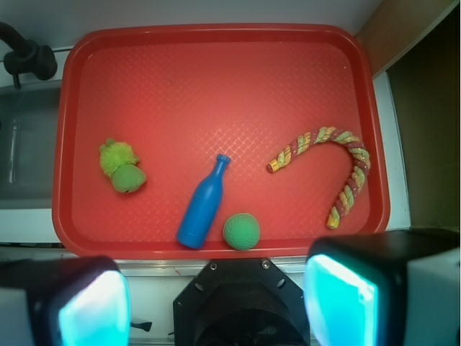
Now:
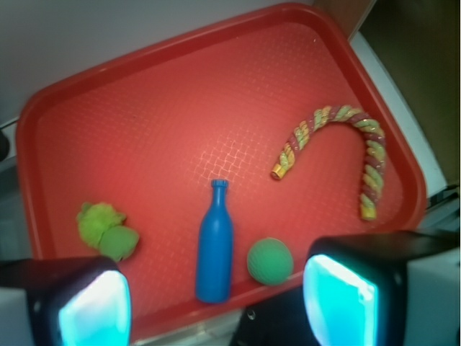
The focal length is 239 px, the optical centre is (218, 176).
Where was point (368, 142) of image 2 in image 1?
[355, 167]
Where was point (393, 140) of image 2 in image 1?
[376, 173]
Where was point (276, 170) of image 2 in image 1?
[272, 164]
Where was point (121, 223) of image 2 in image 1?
[135, 164]
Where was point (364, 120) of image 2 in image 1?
[359, 149]
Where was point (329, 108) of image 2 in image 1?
[334, 129]
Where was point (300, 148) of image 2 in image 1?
[298, 153]
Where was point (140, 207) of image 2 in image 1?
[153, 156]
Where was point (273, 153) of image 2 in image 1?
[275, 149]
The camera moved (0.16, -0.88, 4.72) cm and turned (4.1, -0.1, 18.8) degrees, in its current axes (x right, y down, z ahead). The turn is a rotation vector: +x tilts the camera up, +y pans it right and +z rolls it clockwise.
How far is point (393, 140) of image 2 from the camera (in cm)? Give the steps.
Same point in image 1: (376, 173)
Lens distortion: too large to triangulate
Estimated depth ~ 25.2 cm
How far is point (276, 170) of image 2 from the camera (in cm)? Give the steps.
Same point in image 1: (272, 164)
Lens distortion: small
With the camera's turn undone = (272, 164) rotated by (-4.1, 0.1, -18.8) degrees = (268, 164)
Disparity in x = 268 - 276 = -8 px, too small to triangulate
Estimated depth ~ 24.3 cm
